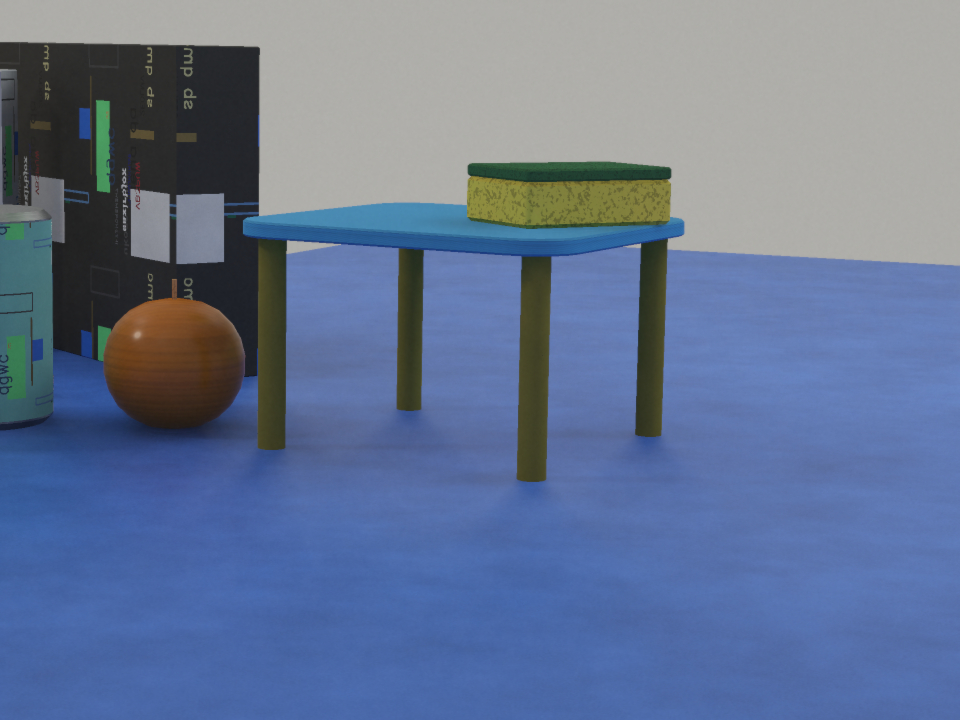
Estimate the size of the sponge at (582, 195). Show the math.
True span: about 9.9 cm
Endpoints: (467, 195), (670, 195)
Span in pixels = 670 - 467 = 203 px
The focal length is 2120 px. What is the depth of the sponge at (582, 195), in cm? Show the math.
Distance = focal length * true span / span in pixels = 2120 * 9.9 / 203 = 103.4 cm
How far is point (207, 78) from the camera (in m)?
1.219
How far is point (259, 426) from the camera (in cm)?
103.4
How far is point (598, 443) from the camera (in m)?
1.068
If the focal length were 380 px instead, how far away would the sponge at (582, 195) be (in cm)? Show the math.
Distance = focal length * true span / span in pixels = 380 * 9.9 / 203 = 18.5 cm
